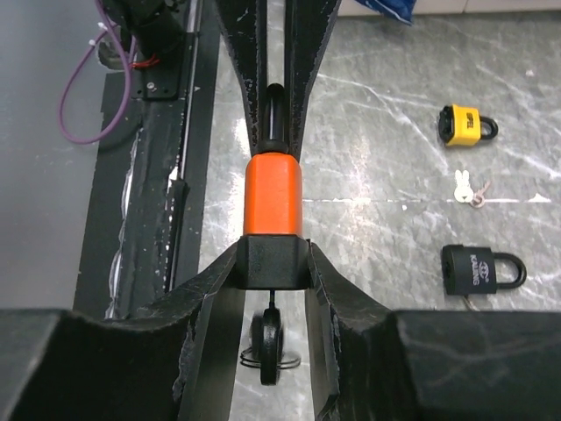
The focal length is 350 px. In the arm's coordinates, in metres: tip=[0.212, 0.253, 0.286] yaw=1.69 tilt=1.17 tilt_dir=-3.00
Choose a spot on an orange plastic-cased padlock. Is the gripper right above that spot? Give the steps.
Orange plastic-cased padlock: at (273, 197)
Going straight down, the gripper lands at: (274, 251)
Offset right in the picture ~ 0.004 m
Offset up in the picture ~ 0.010 m
Picture right, in the arm's axes = (cos(yaw), sin(yaw)) = (cos(1.69), sin(1.69)) = (-0.119, 0.993)
Picture up, in the arm's axes = (-sin(yaw), cos(yaw)) = (-0.993, -0.119)
Move = offset right * picture right + offset up * picture up = 0.004 * (-0.119, 0.993) + 0.010 * (-0.993, -0.119) = (-0.010, 0.003) m
New position = tip + move = (0.212, 0.253) + (-0.010, 0.003) = (0.202, 0.256) m
Length of the move = sqrt((-0.010)**2 + 0.003**2) = 0.010 m
Lined up (within 0.02 m)? 0.010 < 0.02, so yes
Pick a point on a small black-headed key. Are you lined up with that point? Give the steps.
Small black-headed key: at (267, 338)
Going straight down, the gripper lands at: (274, 251)
Offset right in the picture ~ 0.002 m
Offset up in the picture ~ -0.032 m
Picture right, in the arm's axes = (cos(yaw), sin(yaw)) = (cos(1.69), sin(1.69)) = (-0.119, 0.993)
Picture up, in the arm's axes = (-sin(yaw), cos(yaw)) = (-0.993, -0.119)
Move = offset right * picture right + offset up * picture up = 0.002 * (-0.119, 0.993) + (-0.032) * (-0.993, -0.119) = (0.032, 0.006) m
New position = tip + move = (0.212, 0.253) + (0.032, 0.006) = (0.244, 0.259) m
Length of the move = sqrt(0.032**2 + 0.006**2) = 0.033 m
Lined up (within 0.02 m)? 0.033 >= 0.02, so no
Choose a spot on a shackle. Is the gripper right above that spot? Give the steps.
Shackle: at (275, 110)
Going straight down, the gripper lands at: (274, 251)
Offset right in the picture ~ 0.004 m
Offset up in the picture ~ 0.043 m
Picture right, in the arm's axes = (cos(yaw), sin(yaw)) = (cos(1.69), sin(1.69)) = (-0.119, 0.993)
Picture up, in the arm's axes = (-sin(yaw), cos(yaw)) = (-0.993, -0.119)
Move = offset right * picture right + offset up * picture up = 0.004 * (-0.119, 0.993) + 0.043 * (-0.993, -0.119) = (-0.043, -0.001) m
New position = tip + move = (0.212, 0.253) + (-0.043, -0.001) = (0.169, 0.252) m
Length of the move = sqrt((-0.043)**2 + (-0.001)**2) = 0.043 m
Lined up (within 0.02 m)? 0.043 >= 0.02, so no
